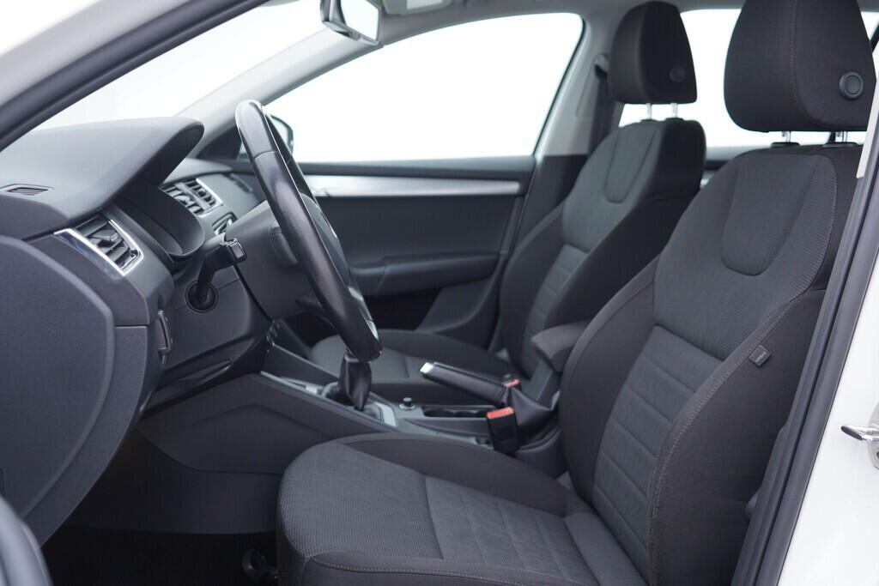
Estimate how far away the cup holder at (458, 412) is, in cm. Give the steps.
Edge pixels: (423, 410), (489, 410)
True size ≈ 12.0 cm
Size in the image = 489 - 423 = 66 px
Focal length ≈ 880 px
Distance = focal length × true size / size in the image = 880 × 12.0 / 66 = 160.0 cm
